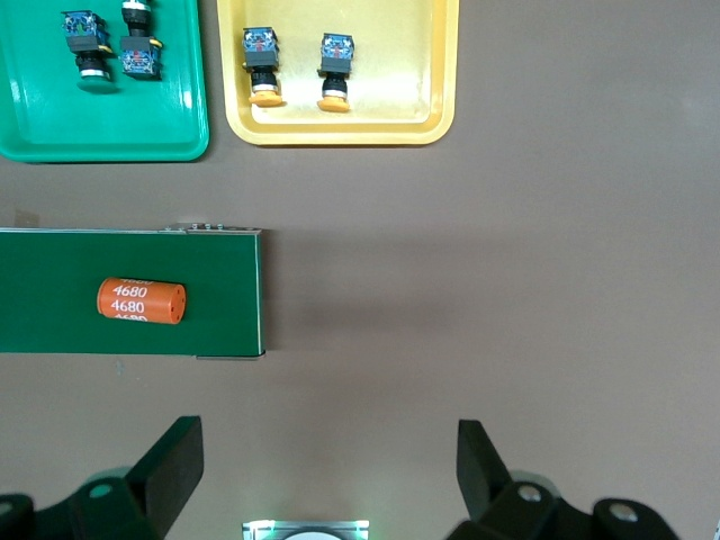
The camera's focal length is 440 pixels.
vertical error from the gripper axis to the yellow tray seen at (338, 131), wrist view - up by 18.7cm
remaining TCP advance to the yellow tray seen at (338, 131) - 38.5cm
